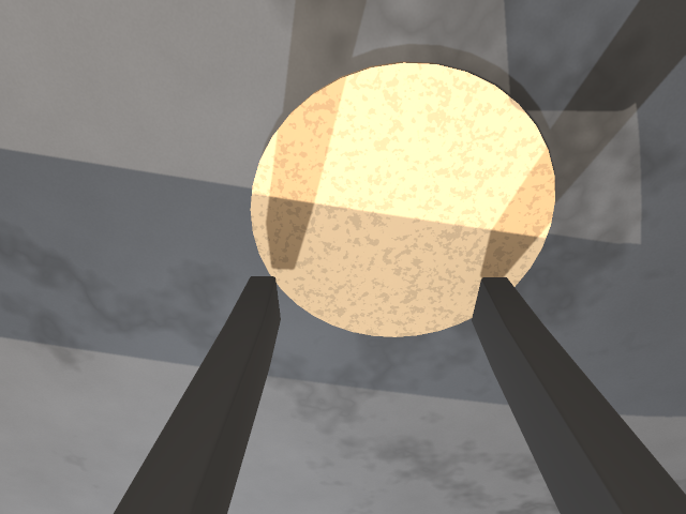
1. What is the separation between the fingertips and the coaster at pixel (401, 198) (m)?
around 0.03 meters
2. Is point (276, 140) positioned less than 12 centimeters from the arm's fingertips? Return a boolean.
true
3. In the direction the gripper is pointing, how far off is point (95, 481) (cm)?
around 2 centimeters
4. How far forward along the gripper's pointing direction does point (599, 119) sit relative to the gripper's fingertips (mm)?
around 14 millimeters
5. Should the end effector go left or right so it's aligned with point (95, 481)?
left
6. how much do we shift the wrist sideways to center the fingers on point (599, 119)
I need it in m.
right by 0.06 meters
